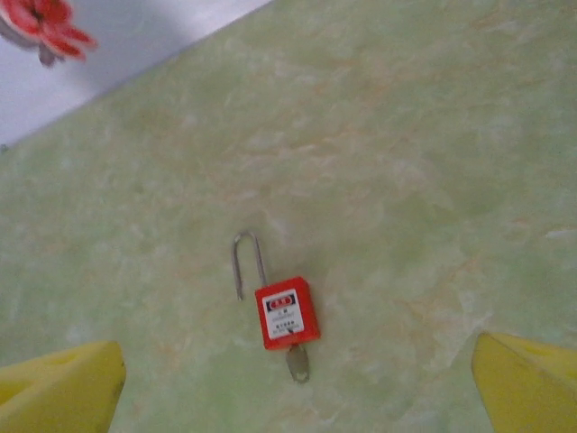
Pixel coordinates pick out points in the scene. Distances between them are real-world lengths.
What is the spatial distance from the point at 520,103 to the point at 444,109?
55 mm

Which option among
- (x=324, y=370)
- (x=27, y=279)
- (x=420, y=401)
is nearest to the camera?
(x=420, y=401)

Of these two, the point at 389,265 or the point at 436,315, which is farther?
the point at 389,265

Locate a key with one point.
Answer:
[297,363]

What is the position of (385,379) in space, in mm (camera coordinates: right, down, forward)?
(64, 110, 238)

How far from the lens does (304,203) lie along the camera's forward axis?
30.7 centimetres

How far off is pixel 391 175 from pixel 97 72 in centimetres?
39.3

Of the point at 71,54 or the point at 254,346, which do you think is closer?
the point at 254,346

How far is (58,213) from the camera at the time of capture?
16.21 inches

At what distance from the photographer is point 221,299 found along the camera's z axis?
0.30m

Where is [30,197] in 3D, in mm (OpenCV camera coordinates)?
(-332, -26, 442)

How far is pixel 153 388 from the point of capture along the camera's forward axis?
0.29 meters

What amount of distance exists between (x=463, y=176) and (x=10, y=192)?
0.54m

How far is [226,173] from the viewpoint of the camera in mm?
348

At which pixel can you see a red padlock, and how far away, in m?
(287, 312), 0.256 m

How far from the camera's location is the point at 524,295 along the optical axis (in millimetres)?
228

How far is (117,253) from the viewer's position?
35.8 cm

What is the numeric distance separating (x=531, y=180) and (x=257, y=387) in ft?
0.83

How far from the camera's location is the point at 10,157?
19.25 inches
